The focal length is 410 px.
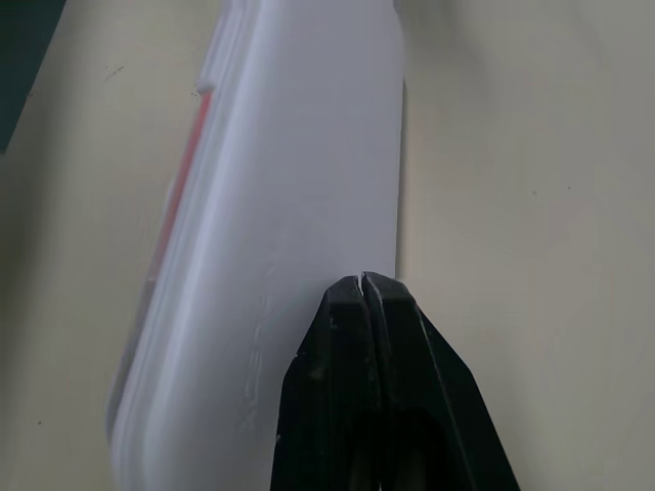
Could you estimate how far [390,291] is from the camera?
7.7cm

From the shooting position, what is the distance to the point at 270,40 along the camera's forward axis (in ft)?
0.321

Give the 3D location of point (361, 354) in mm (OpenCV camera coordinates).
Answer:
(6, 18, 65)

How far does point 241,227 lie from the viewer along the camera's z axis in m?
0.082

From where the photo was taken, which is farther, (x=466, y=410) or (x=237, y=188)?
(x=237, y=188)

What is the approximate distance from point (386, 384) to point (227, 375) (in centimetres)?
3.0

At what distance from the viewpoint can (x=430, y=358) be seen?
64 mm

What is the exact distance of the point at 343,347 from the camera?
0.215ft

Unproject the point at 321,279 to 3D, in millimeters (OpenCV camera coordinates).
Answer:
(0, 8, 89)

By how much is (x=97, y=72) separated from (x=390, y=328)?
25.6 centimetres

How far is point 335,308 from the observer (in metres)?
0.073

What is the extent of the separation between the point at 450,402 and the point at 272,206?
2.02 inches

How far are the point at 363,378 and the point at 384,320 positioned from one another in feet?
0.039

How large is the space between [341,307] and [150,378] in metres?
0.037

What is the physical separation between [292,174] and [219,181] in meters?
0.017

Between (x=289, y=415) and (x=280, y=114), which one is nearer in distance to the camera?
(x=289, y=415)

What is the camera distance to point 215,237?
80 millimetres

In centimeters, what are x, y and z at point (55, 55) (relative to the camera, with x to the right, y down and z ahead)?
(-16.5, -11.7, 24.7)

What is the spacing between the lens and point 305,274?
87 millimetres

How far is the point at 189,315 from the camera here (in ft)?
0.241

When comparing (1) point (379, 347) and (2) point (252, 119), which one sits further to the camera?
(2) point (252, 119)
